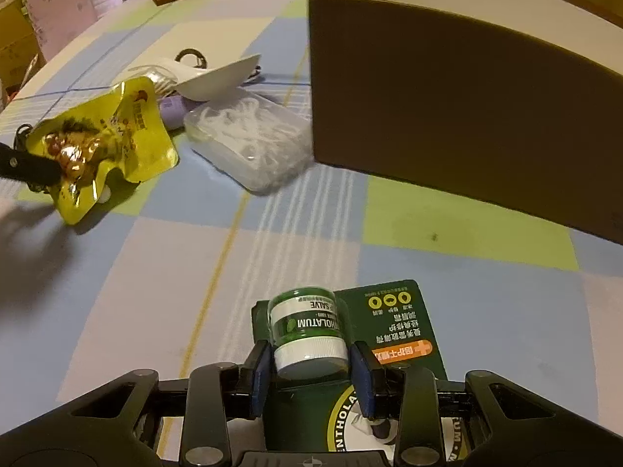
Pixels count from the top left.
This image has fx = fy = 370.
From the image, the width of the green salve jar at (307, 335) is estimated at 2.7 cm.
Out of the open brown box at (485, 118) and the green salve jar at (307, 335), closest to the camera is the green salve jar.
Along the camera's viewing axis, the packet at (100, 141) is 21.0 cm out.
